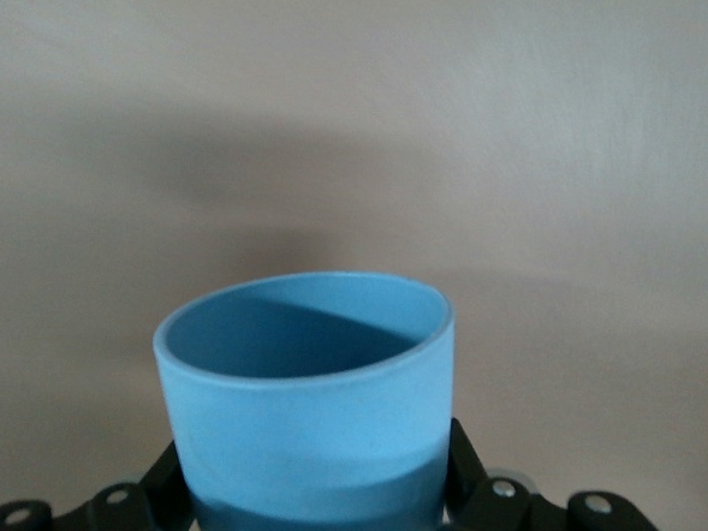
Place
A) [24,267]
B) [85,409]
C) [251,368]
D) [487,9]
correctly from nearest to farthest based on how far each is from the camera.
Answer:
[251,368] < [487,9] < [24,267] < [85,409]

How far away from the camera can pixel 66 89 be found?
0.717 ft

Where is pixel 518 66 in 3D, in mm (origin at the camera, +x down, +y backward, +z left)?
(-88, -204, -73)

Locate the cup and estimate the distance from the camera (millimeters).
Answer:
(310,407), 93 millimeters

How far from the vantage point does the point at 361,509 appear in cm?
10.4

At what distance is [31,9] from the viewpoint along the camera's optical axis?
8.25 inches

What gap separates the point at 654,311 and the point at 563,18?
147mm

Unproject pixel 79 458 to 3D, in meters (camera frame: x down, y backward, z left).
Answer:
(0.115, -0.276, 0.164)

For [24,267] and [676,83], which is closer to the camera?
[676,83]

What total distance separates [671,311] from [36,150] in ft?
1.068

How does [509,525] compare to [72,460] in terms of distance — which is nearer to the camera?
[509,525]

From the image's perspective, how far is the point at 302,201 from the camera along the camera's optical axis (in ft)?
0.744

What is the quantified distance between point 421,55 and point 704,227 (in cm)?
15.7

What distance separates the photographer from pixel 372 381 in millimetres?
95

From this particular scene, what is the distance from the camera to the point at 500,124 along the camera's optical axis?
0.694ft

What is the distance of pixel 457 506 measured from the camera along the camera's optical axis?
0.396 ft

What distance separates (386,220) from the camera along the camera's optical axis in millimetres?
227

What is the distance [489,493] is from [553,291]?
14.7 centimetres
